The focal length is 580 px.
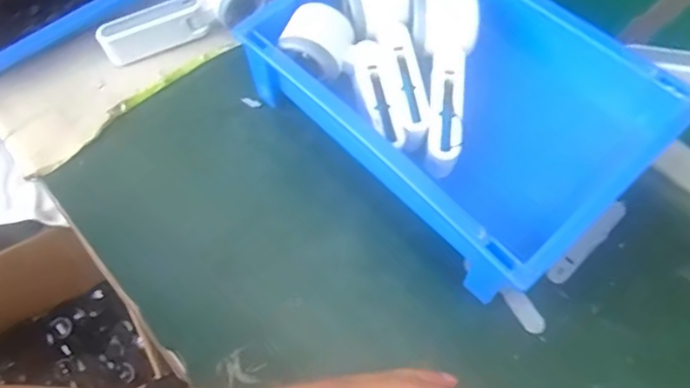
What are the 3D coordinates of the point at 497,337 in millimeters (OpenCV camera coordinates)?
(112, 108, 444)

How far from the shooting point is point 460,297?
1.489 feet

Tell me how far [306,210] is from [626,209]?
263 millimetres

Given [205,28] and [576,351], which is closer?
[576,351]

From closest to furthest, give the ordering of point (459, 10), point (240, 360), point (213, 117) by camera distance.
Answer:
1. point (240, 360)
2. point (459, 10)
3. point (213, 117)

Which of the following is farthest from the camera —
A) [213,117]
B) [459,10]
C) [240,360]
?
[213,117]

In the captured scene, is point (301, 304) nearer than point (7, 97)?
Yes

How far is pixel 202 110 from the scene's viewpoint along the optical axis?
0.533 metres

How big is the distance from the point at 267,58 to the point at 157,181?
14.1 centimetres

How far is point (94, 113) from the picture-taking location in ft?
1.738

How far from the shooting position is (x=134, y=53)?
1.828 ft

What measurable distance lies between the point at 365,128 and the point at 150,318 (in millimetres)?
230

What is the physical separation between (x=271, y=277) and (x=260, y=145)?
123 millimetres

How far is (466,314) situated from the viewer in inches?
17.67

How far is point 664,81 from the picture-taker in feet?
1.472

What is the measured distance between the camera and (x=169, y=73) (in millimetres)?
562

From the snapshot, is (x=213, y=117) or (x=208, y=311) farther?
(x=213, y=117)

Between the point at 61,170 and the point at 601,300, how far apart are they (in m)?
0.469

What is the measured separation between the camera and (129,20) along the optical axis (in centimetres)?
54.9

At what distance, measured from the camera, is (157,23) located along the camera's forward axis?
550mm

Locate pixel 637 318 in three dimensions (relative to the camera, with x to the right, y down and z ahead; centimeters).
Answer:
(21.8, 9.4, 45.3)

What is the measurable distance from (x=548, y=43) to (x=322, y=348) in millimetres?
309

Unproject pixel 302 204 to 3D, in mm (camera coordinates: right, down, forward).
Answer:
(-38, 9, 488)
